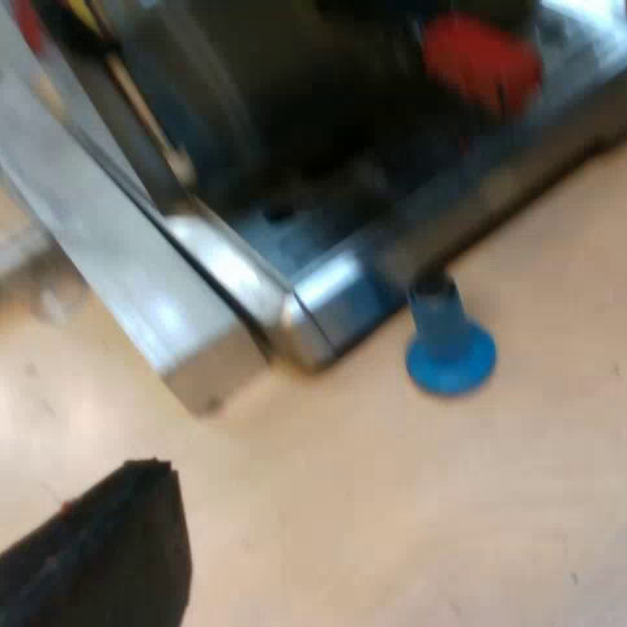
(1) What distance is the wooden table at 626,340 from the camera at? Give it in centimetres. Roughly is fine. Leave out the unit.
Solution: 43
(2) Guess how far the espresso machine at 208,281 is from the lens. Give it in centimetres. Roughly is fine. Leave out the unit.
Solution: 46
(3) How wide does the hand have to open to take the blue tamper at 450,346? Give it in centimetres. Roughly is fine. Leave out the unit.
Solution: 5
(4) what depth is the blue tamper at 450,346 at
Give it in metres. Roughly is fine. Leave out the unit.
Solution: 0.41
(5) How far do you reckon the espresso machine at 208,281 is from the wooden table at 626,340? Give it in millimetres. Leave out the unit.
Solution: 239
